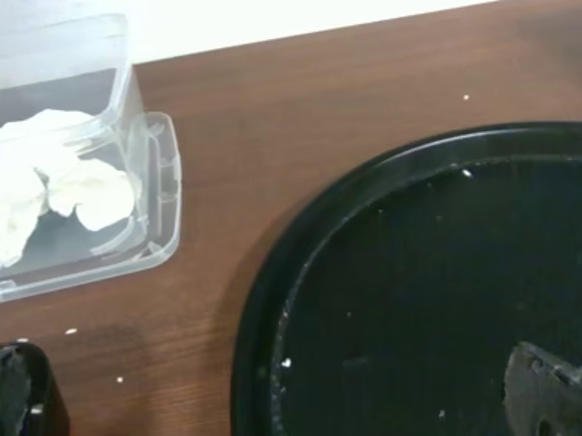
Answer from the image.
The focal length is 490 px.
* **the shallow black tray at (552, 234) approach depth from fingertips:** 7.1 in
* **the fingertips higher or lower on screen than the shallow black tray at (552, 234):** lower
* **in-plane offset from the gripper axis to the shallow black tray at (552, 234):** right 6.6 in, down 2.9 in
